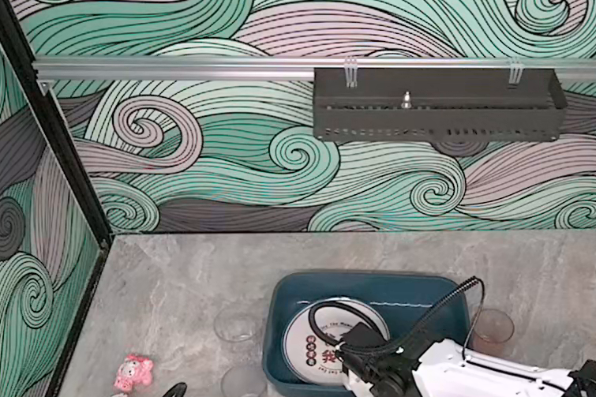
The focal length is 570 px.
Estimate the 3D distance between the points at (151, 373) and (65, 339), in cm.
25.7
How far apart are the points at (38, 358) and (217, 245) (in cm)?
40.6
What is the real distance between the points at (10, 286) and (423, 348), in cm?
71.0
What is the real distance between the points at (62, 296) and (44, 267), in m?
0.084
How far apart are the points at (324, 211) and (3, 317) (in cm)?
63.6
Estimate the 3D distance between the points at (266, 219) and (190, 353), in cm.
35.3
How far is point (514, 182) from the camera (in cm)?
120.1
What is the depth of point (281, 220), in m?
1.257
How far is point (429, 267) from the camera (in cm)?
119.7
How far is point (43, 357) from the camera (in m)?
1.055
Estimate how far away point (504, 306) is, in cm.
112.9
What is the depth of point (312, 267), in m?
1.196
